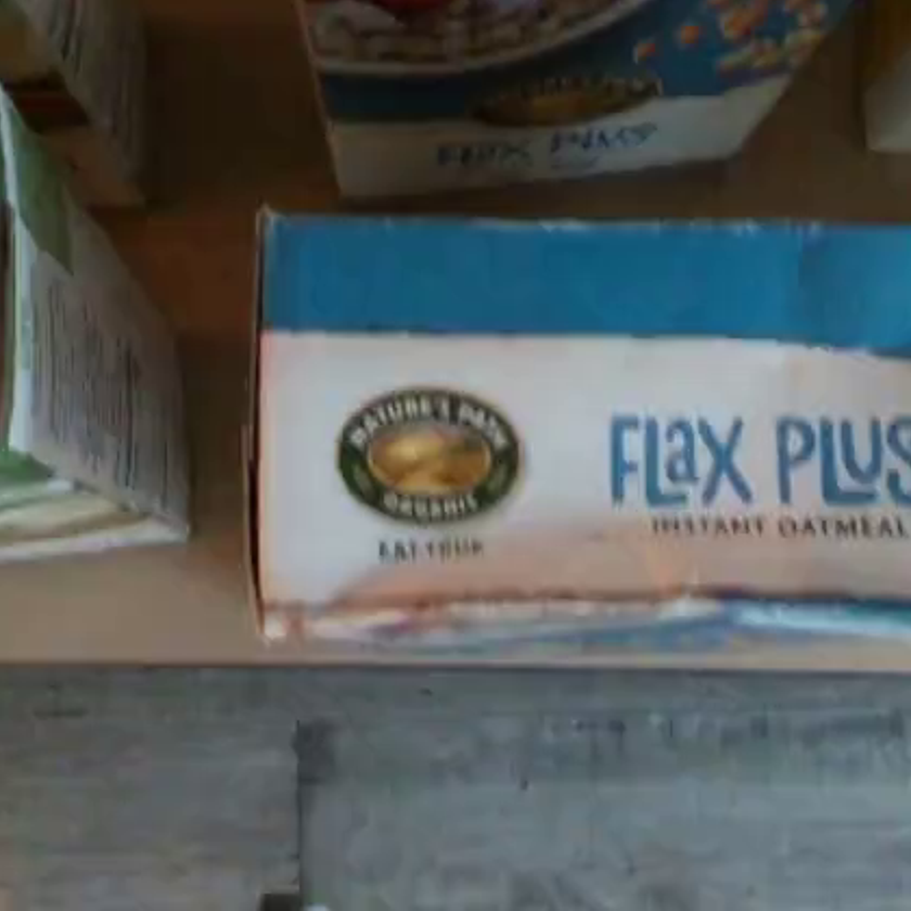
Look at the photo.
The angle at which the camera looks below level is 84°.
